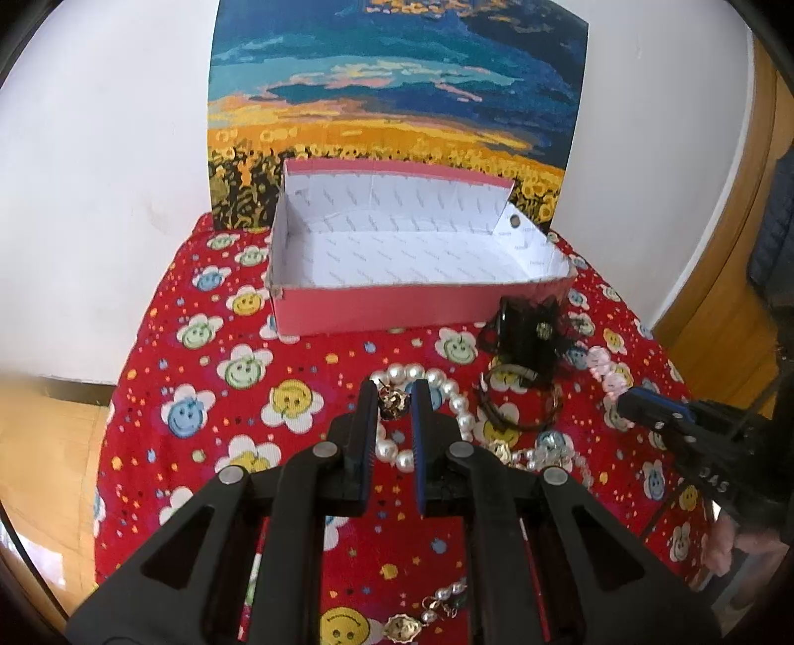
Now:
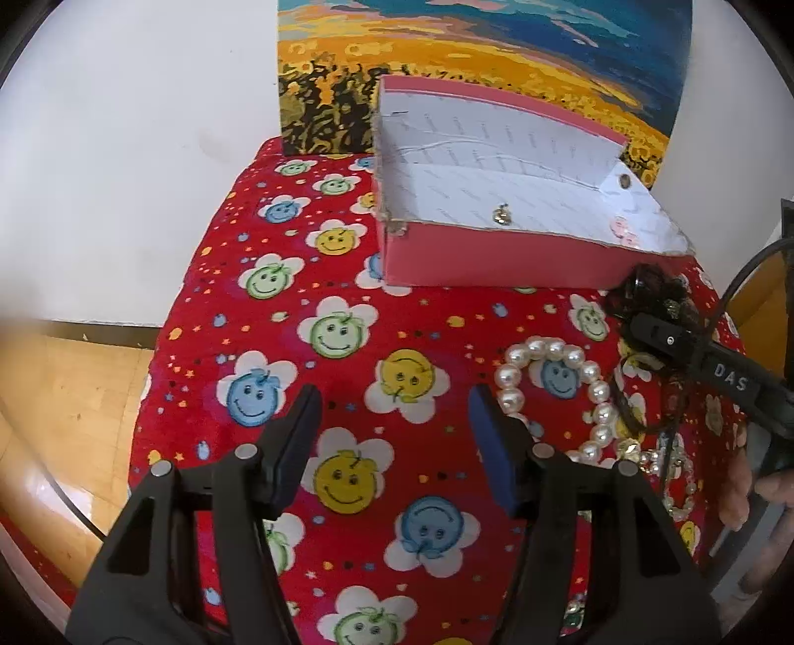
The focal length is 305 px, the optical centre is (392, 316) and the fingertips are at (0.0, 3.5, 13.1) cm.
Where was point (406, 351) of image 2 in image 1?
[292, 381]
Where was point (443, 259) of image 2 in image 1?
[317, 314]
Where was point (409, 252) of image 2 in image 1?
[289, 312]
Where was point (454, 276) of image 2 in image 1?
[331, 325]
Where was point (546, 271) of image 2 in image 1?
[414, 313]
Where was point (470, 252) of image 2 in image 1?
[336, 307]
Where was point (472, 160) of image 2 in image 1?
[368, 224]
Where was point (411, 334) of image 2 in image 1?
[296, 369]
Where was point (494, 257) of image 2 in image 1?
[357, 308]
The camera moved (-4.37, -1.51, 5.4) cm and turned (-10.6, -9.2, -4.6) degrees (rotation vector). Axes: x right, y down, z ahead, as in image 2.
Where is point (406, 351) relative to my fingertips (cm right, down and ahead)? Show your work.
Match in image 1: (292, 381)
Lens distortion: too large to triangulate
Depth ≈ 15.3 cm
Right of the camera = (x - centre x) × depth / focal length = (406 - 392) × 15.3 / 305 = 0.7 cm
Down from the camera = (y - centre y) × depth / focal length = (351 - 316) × 15.3 / 305 = 1.8 cm
From the fingertips = (right, down, depth) - fingertips = (0.7, 1.8, 15.3) - (0.0, 3.5, 13.1) = (0.7, -1.7, 2.2) cm
Is that point where the fingertips would close? no
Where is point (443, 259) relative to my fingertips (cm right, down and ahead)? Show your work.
Match in image 1: (317, 314)
Lens distortion: small
Corrected for the turn = (317, 314) rotated by (10.6, 9.2, 4.6) degrees = (369, 254)
Parallax in x = 369 - 443 = -74 px
Pixels from centre = 369 - 392 = -23 px
Depth = (focal length × move right - pixels from centre × move ahead) / parallax = (305 × (-4.37) - (-23) × 5.4) / (-74) = (-1332.85 - (-124.2)) / (-74) = -1208.65 / (-74) = 16.3 cm
Right of the camera = (x - centre x) × depth / focal length = (443 - 392) × 16.3 / 305 = 2.7 cm
Down from the camera = (y - centre y) × depth / focal length = (259 - 316) × 16.3 / 305 = -3.0 cm
From the fingertips = (right, down, depth) - fingertips = (2.7, -3.0, 16.3) - (0.0, 3.5, 13.1) = (2.7, -6.5, 3.2) cm
Is that point where the fingertips would close? no
